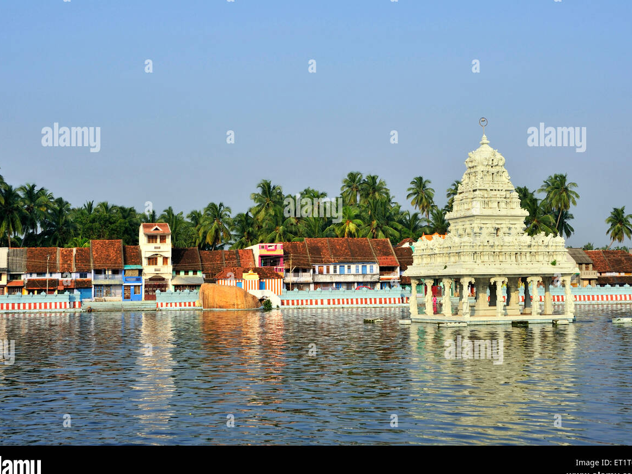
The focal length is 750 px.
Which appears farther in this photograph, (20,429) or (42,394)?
(42,394)

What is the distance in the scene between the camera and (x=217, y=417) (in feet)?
70.2

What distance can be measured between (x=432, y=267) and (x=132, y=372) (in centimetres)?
2826

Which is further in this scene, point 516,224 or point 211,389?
point 516,224

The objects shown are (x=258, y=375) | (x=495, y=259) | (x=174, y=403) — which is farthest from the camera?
(x=495, y=259)

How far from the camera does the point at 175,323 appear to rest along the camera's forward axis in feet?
210

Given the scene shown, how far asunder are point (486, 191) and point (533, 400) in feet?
105

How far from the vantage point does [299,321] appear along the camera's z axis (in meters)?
66.7

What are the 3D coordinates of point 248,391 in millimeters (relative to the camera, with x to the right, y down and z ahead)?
(-2367, 5466, 26310)

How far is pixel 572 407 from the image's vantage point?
73.3 feet

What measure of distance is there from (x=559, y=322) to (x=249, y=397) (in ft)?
120

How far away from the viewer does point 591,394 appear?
81.5ft

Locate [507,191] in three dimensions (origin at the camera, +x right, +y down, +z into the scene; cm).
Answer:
(1403, -335, 5451)

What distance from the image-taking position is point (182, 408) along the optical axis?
2297 centimetres

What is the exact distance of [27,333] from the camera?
54319mm

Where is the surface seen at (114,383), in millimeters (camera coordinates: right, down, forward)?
(-7760, 5642, 28648)

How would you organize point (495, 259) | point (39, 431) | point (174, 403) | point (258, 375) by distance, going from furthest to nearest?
point (495, 259) > point (258, 375) > point (174, 403) > point (39, 431)

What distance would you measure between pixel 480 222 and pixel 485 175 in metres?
3.48

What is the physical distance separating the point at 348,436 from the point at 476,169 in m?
38.8

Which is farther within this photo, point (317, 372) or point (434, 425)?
point (317, 372)

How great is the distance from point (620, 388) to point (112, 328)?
4347cm

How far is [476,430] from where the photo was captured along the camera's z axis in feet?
62.7

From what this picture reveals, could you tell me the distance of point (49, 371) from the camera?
107 ft
